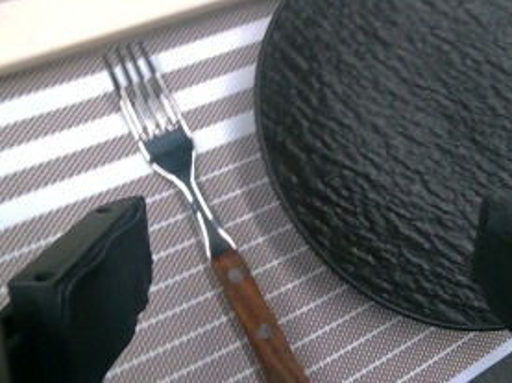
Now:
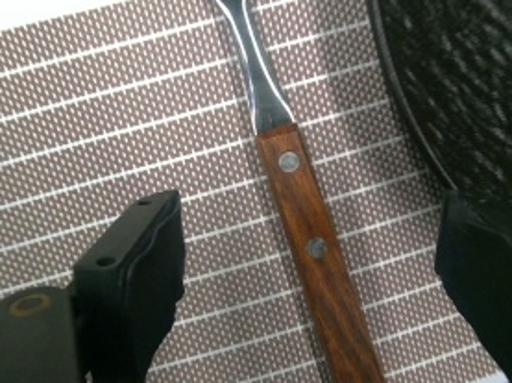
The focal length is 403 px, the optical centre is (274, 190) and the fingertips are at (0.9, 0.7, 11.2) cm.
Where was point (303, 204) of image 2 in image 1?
[249, 302]
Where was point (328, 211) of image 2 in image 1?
[269, 306]
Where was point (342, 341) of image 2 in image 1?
out of view
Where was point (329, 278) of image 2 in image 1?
[277, 352]
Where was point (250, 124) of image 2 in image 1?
[206, 254]
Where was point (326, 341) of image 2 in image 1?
out of view
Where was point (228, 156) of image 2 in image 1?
[194, 278]
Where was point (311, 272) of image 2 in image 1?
[263, 351]
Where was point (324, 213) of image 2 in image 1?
[265, 307]
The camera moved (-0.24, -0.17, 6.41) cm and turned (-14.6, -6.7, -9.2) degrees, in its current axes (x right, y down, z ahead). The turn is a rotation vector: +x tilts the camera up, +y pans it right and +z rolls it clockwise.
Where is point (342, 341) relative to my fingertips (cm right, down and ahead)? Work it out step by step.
In image 1: out of view, so can't triangulate
Depth: about 12.9 cm
Right of the camera = (x - centre x) * depth / focal length = (342 - 274) * 12.9 / 403 = 2.2 cm
Down from the camera = (y - centre y) * depth / focal length = (341 - 190) * 12.9 / 403 = 4.8 cm
From the fingertips = (right, down, depth) - fingertips = (2.2, 4.8, 12.9) - (0.9, 0.7, 11.2) = (1.3, 4.1, 1.7) cm
Would the fingertips close on that exact spot? no
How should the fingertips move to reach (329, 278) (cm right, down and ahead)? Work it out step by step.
In image 1: (277, 352)
Lens distortion: small
With the camera's turn undone = (277, 352) rotated by (14.6, 6.7, 9.2) degrees = (306, 245)
Disparity in y = 245 - 278 = -33 px
Pixels from centre = 245 - 190 = 55 px
Depth = (focal length * move down - pixels from centre * move ahead) / disparity = (403 * (-0.17) - 55 * 6.41) / (-33) = (-68.51 - 352.55) / (-33) = -421.06 / (-33) = 12.8 cm
Right of the camera = (x - centre x) * depth / focal length = (329 - 274) * 12.8 / 403 = 1.7 cm
Down from the camera = (y - centre y) * depth / focal length = (278 - 190) * 12.8 / 403 = 2.8 cm
From the fingertips = (right, down, depth) - fingertips = (1.7, 2.8, 12.8) - (0.9, 0.7, 11.2) = (0.8, 2.1, 1.6) cm
Would the fingertips close on that exact spot? no
